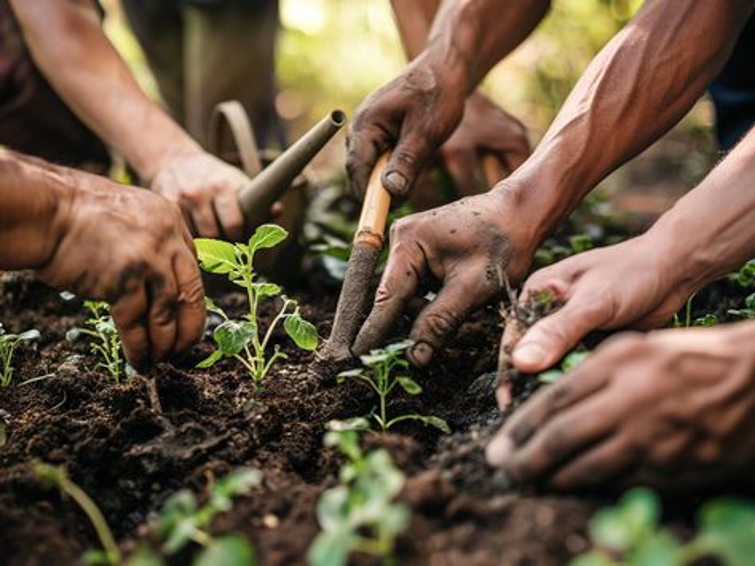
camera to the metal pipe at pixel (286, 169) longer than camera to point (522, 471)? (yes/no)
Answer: yes
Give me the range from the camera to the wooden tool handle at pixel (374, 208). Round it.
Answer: 0.92 metres
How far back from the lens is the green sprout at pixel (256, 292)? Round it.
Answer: 0.87 metres
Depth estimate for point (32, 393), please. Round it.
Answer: 0.86 metres
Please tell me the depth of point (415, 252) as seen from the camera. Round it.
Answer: 0.86 metres
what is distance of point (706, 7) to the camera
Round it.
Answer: 0.91 metres
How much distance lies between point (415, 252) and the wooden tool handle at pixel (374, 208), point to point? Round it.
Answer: 0.08 metres
